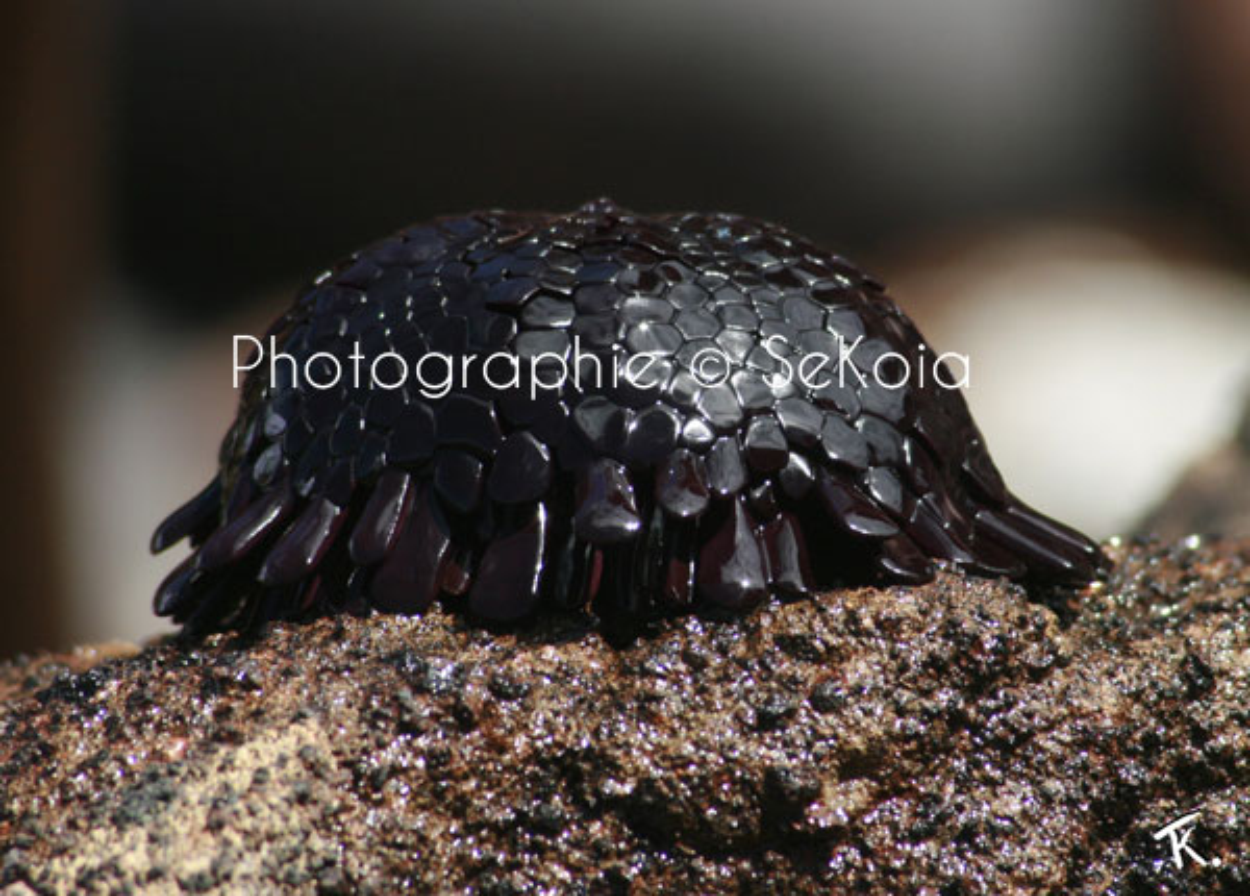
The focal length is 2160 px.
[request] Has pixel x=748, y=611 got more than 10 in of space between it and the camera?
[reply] No.
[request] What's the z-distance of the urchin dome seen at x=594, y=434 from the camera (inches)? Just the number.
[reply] 6.5
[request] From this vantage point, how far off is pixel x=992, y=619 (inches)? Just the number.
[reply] 6.6
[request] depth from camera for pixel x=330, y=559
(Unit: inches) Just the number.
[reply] 6.7
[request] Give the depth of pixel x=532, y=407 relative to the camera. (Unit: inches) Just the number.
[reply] 6.5
